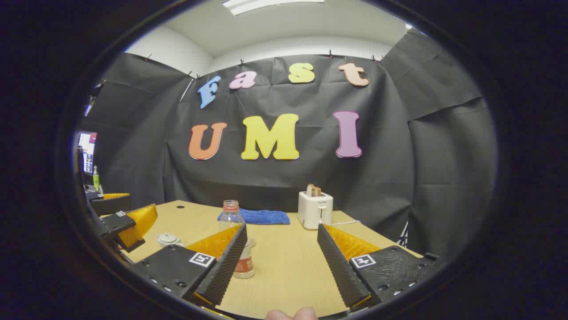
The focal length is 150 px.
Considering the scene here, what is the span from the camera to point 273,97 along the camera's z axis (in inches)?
34.71

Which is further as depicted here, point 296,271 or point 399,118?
point 399,118

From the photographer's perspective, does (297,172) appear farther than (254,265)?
Yes

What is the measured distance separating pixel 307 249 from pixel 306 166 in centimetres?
52.8

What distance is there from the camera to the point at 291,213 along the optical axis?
835mm

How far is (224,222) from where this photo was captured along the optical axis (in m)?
0.264

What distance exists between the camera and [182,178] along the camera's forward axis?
0.956 meters

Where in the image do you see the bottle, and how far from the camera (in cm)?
[232, 217], 27.0 cm

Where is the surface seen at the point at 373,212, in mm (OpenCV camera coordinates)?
(568, 268, 742)

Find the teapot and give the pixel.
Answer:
[169, 240]

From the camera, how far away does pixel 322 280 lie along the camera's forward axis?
240mm

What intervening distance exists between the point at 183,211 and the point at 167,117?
0.962 meters

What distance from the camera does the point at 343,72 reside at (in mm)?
784

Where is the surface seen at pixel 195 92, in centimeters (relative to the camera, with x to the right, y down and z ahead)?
(-82.3, -87.8, 100.2)

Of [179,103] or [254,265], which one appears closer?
[254,265]

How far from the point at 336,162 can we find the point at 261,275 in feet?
2.415

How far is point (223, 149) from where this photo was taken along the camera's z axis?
36.13 inches

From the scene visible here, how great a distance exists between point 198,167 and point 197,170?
0.025 meters

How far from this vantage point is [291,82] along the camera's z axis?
86.3 centimetres
